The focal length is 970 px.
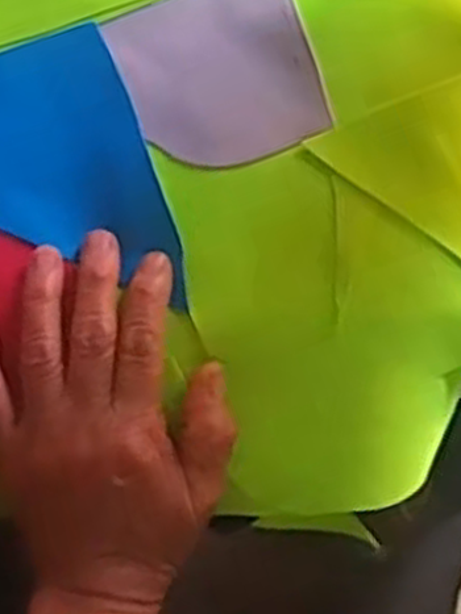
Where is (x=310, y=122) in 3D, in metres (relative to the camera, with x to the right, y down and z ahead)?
(0.036, -0.084, 0.438)

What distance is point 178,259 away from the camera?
0.43 metres

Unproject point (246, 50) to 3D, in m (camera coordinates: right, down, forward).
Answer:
(0.008, -0.119, 0.439)

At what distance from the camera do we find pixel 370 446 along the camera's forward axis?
44.6cm

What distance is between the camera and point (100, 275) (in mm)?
415

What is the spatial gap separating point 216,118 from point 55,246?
0.306 feet

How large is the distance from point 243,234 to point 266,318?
0.04 meters

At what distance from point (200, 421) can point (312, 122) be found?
14.2 cm

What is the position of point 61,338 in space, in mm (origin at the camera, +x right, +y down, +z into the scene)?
(-72, 14, 413)

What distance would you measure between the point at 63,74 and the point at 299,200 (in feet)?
0.41

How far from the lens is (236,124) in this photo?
0.44 metres

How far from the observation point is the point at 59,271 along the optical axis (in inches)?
16.54

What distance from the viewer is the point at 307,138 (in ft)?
1.43

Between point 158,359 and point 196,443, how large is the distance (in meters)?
0.04

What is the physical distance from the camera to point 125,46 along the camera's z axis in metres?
0.44

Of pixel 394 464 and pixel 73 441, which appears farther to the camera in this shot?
pixel 394 464

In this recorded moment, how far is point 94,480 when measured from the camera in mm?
408

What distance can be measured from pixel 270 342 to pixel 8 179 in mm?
141

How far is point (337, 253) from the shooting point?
43.5 centimetres
